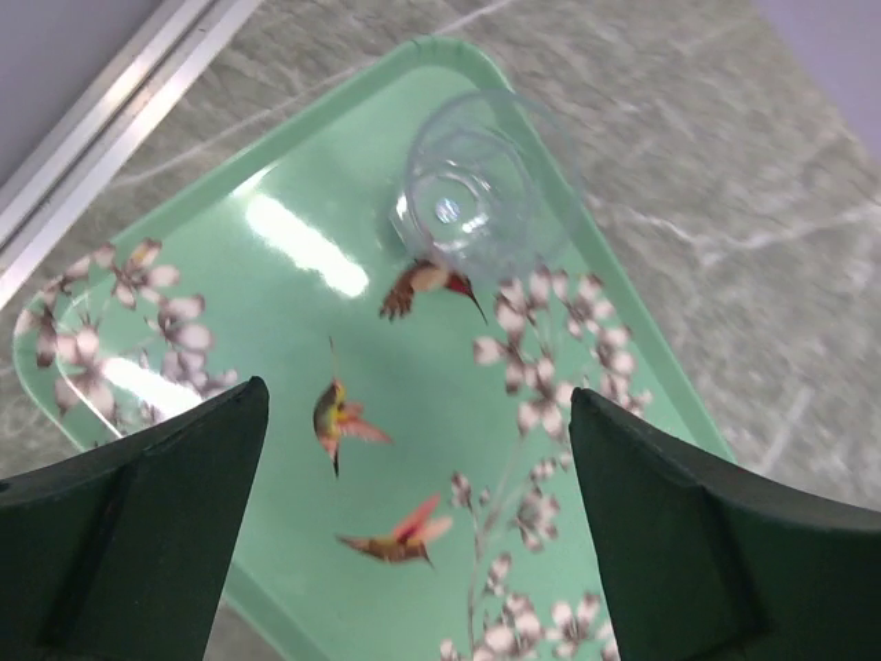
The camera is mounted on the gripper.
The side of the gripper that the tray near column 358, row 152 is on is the left.
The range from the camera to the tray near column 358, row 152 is 30.9cm.
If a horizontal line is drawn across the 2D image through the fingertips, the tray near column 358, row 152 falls above it.
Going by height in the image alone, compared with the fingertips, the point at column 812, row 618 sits lower.
